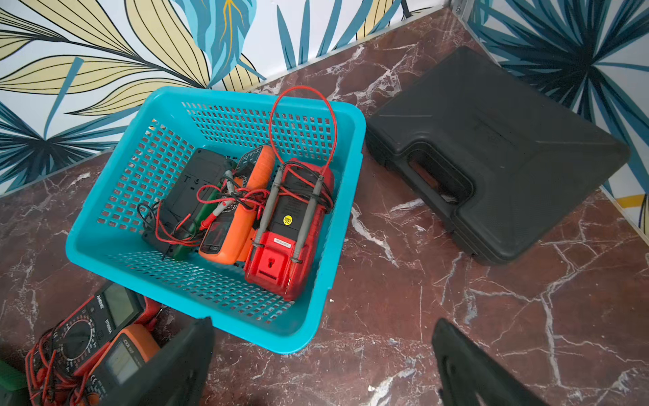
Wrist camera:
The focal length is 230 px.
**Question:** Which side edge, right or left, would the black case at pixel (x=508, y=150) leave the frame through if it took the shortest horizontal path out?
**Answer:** right

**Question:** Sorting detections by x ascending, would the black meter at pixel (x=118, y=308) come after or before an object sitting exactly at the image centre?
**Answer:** before

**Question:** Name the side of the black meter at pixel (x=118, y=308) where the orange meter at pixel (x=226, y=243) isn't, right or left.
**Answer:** left

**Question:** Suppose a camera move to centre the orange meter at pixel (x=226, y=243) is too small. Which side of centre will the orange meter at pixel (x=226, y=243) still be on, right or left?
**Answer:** left

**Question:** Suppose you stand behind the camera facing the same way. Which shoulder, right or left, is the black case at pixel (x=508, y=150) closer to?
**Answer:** right

